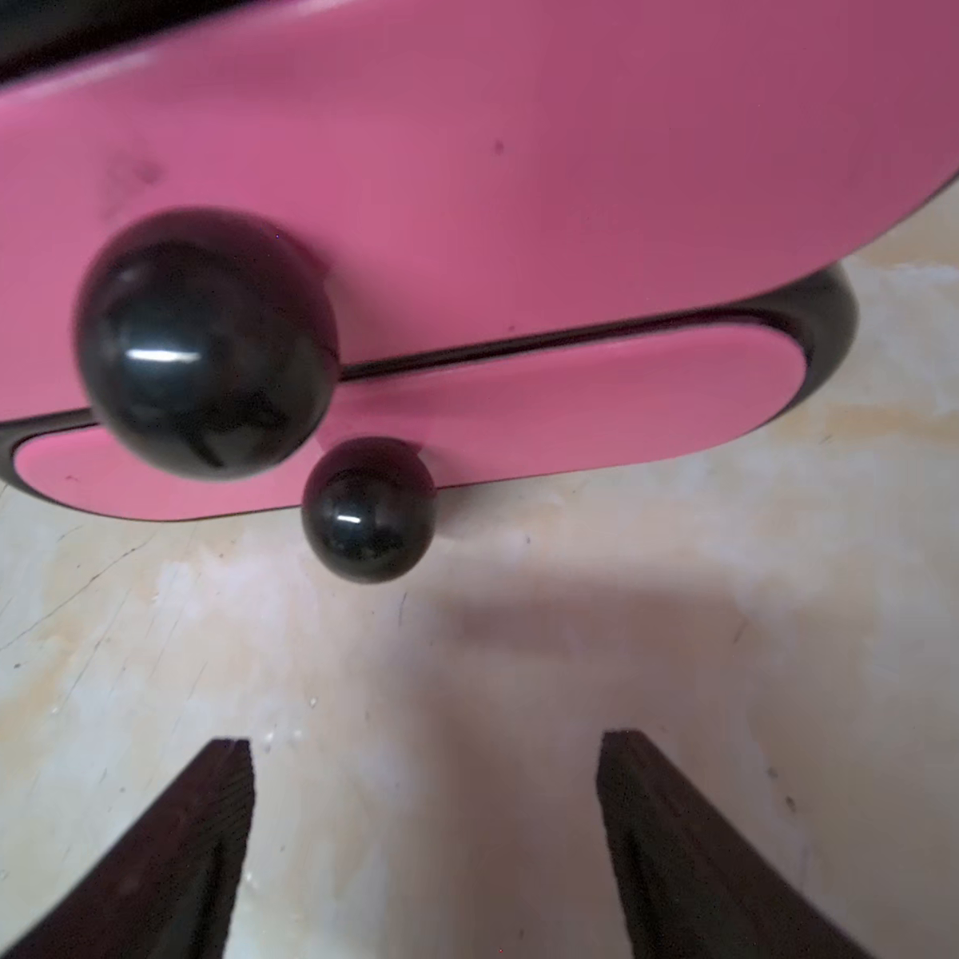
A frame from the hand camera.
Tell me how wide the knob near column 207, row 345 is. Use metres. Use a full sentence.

In reality, the knob near column 207, row 345 is 0.030 m wide.

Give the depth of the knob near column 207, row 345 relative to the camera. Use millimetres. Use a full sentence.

In camera coordinates, the knob near column 207, row 345 has a depth of 62 mm.

